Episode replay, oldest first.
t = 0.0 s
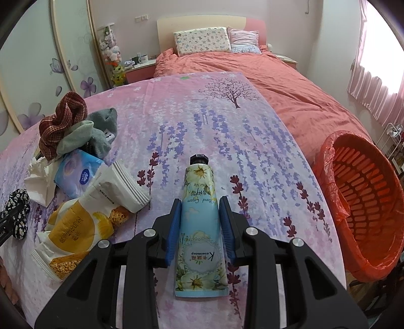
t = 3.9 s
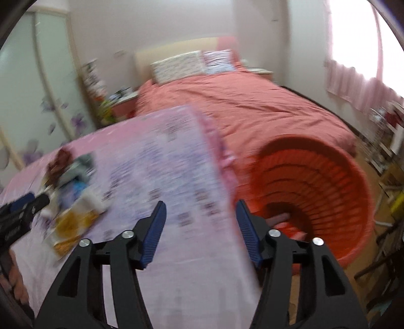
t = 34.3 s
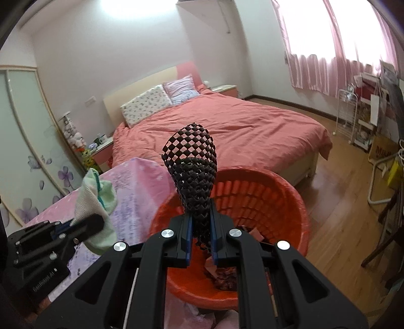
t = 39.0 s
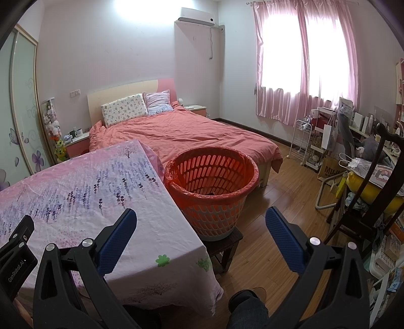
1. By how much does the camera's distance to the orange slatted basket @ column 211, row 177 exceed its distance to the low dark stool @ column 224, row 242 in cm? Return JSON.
{"estimate_cm": 10.3}
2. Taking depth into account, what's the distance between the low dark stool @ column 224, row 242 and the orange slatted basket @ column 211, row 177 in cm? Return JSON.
{"estimate_cm": 25.3}
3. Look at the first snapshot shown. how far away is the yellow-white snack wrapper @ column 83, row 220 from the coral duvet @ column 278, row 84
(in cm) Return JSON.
{"estimate_cm": 122.4}
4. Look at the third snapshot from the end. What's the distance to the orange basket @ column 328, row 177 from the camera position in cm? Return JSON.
{"estimate_cm": 27.1}
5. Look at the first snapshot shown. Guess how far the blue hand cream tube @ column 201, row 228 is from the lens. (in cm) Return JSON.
{"estimate_cm": 9.7}
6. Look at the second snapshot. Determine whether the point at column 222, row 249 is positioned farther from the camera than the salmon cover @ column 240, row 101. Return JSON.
{"estimate": false}
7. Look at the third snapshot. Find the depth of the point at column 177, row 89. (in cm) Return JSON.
{"estimate_cm": 197.4}
